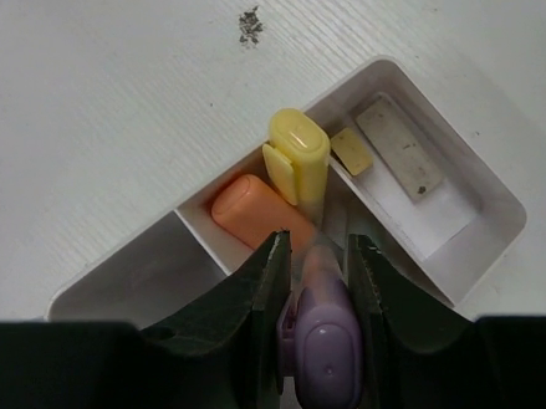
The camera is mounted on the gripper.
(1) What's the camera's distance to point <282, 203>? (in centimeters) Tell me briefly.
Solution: From the lens, point <282, 203> is about 19.1 centimeters away.
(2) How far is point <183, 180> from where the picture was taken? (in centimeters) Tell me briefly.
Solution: From the lens, point <183, 180> is about 28.8 centimeters away.
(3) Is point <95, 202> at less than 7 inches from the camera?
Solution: no
